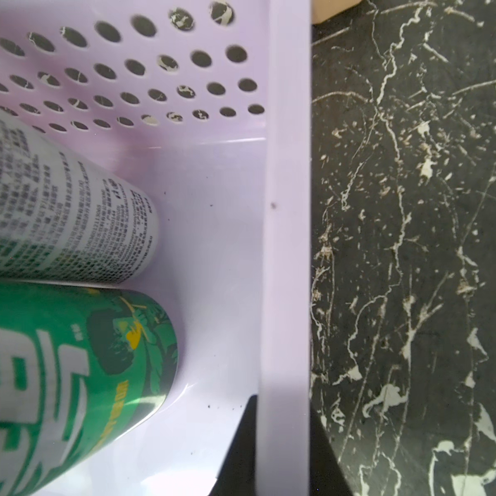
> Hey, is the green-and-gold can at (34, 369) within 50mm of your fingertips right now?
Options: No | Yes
No
